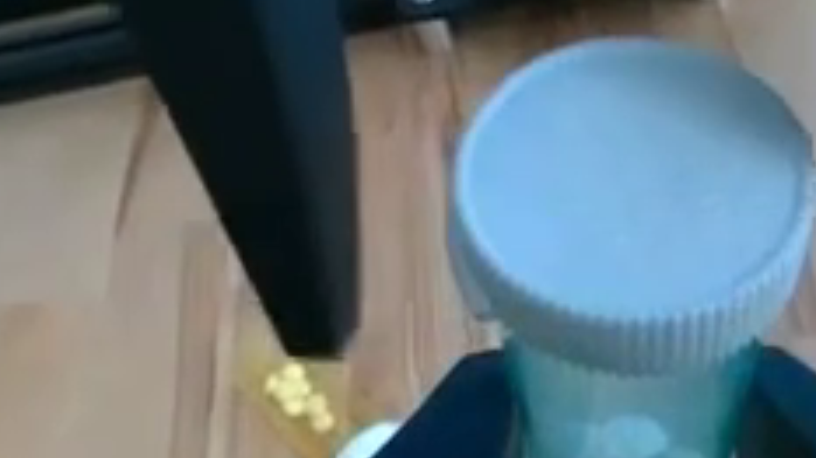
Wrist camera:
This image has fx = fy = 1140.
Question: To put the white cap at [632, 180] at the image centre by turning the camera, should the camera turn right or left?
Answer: Right.

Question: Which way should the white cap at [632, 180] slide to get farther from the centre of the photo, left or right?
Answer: Right.

